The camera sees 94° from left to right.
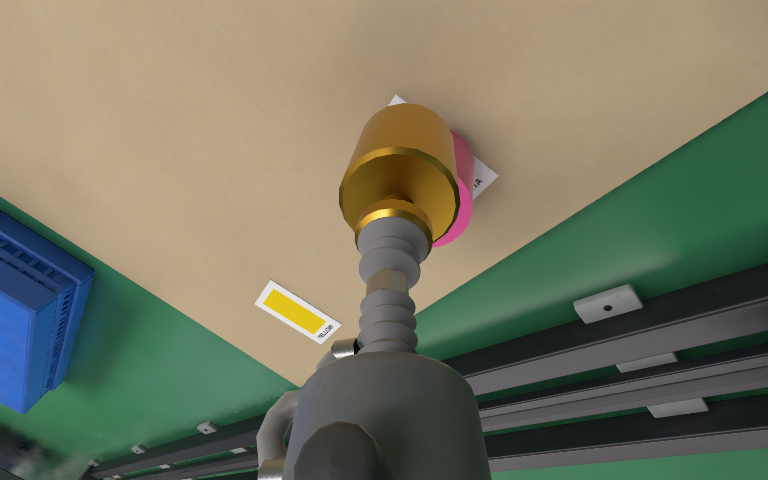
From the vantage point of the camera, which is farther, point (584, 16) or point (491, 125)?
point (491, 125)

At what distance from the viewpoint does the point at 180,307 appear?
23.50 inches

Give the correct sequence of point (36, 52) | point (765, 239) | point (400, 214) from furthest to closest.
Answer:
point (36, 52), point (765, 239), point (400, 214)

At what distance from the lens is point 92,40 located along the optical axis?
0.352 metres

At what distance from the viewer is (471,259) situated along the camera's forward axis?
1.310 feet

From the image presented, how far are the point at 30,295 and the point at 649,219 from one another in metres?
0.802

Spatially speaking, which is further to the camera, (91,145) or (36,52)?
(91,145)

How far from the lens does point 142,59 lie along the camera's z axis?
1.154ft

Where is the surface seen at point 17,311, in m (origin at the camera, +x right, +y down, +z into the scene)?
(-0.544, 0.106, 0.532)

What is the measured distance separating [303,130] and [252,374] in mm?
521

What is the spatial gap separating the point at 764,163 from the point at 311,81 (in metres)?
0.379

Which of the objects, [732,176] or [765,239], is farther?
[765,239]

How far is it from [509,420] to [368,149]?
52.3 cm

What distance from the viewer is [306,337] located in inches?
22.13

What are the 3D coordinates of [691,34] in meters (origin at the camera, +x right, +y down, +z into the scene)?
(0.211, -0.141, 0.245)

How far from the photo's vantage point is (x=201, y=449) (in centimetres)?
88.7

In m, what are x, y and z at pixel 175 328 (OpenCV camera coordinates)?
(-0.379, 0.161, 0.651)

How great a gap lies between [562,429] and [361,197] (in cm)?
56.8

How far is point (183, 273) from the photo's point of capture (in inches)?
21.26

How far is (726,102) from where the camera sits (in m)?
0.263

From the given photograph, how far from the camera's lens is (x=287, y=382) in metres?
0.670

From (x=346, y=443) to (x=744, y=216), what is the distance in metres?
0.415

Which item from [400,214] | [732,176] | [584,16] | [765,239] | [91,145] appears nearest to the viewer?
[400,214]
